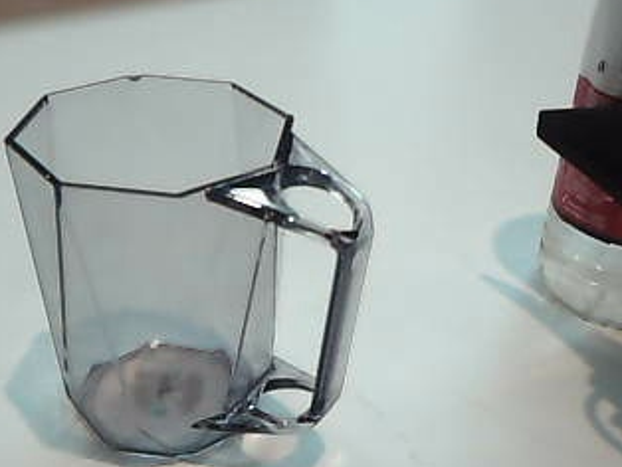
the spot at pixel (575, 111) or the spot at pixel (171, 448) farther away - The spot at pixel (575, 111).
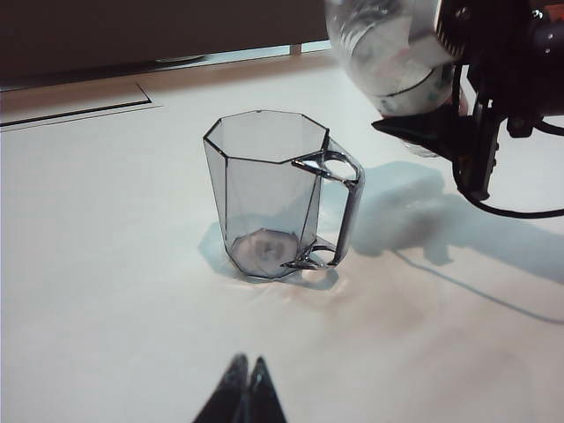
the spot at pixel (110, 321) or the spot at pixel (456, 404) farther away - The spot at pixel (110, 321).
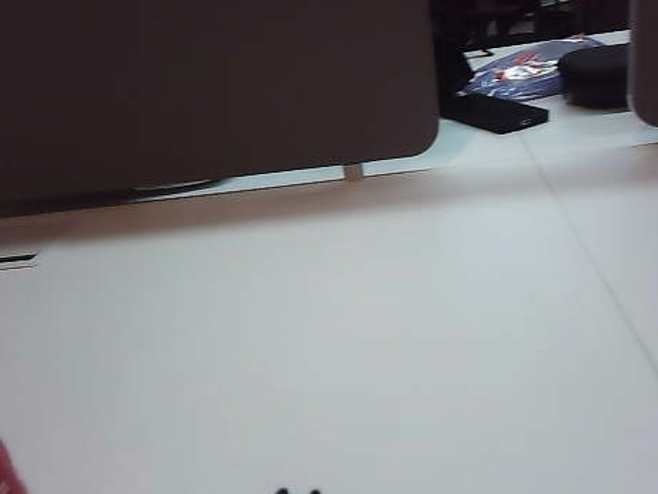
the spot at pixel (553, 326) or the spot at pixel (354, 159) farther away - The spot at pixel (354, 159).
